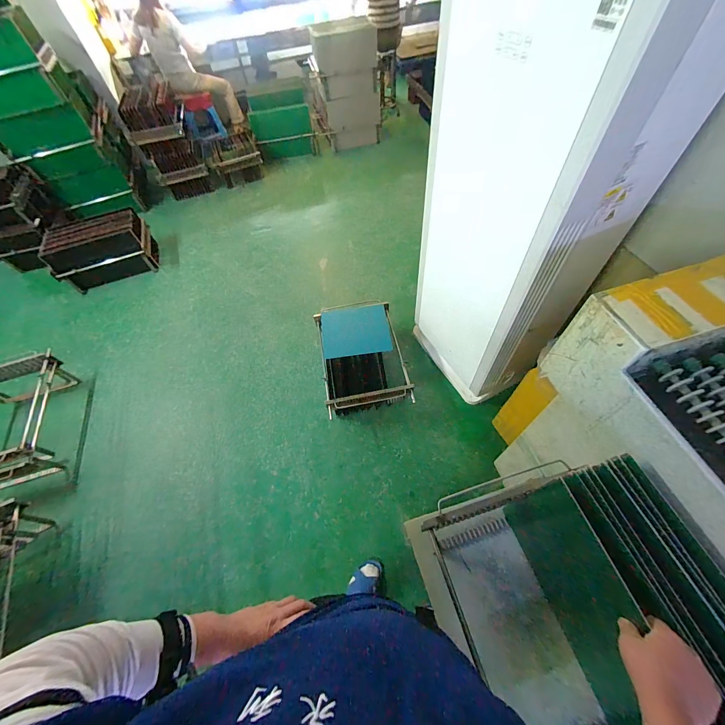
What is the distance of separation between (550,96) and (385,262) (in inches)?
66.87

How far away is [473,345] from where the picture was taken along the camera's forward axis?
1.52 meters

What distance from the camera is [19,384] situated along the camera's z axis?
1.83m

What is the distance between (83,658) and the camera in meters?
0.32

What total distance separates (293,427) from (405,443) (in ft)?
1.94

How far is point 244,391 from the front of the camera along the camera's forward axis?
1842 millimetres

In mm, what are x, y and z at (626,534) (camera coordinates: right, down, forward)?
(440, 287, 532)

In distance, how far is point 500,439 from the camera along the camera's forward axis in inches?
60.87

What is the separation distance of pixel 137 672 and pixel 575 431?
91.4 cm

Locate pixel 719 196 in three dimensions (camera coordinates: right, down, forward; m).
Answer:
(1.053, -0.490, 0.942)

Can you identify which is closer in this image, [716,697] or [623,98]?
[716,697]

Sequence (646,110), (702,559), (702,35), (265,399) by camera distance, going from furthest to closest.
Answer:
(265,399) → (646,110) → (702,35) → (702,559)

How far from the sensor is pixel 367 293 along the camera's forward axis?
2.21 m

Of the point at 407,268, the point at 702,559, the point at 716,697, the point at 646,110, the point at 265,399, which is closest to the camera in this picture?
the point at 716,697

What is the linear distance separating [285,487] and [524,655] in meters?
1.08

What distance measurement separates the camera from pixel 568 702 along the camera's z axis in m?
0.72

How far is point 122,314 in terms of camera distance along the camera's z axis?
2243 mm

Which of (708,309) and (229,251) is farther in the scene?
(229,251)

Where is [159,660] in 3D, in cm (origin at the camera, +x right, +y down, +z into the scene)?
(-24.7, 36.2, 38.7)

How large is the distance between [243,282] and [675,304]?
2.32 meters

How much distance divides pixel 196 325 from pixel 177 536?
4.091 ft

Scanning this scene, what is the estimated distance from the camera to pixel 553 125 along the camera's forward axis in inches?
28.70

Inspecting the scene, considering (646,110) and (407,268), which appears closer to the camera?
(646,110)
